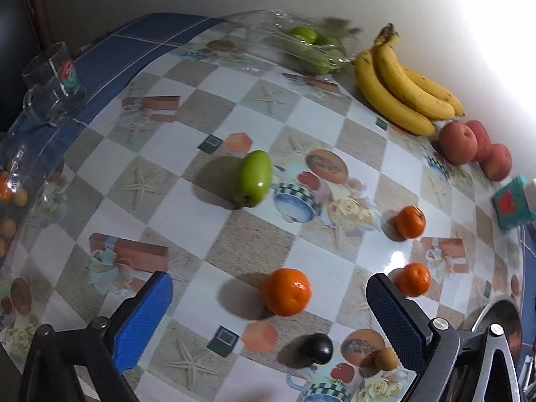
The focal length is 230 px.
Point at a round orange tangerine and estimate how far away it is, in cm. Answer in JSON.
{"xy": [287, 291], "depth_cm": 16.7}
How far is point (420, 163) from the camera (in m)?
0.284
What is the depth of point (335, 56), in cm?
28.8
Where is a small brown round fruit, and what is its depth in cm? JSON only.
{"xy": [385, 358], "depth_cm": 16.3}
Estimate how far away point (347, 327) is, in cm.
19.1
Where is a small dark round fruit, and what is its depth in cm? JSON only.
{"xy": [317, 350], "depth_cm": 16.1}
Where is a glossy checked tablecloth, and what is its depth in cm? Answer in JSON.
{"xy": [203, 203], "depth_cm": 22.4}
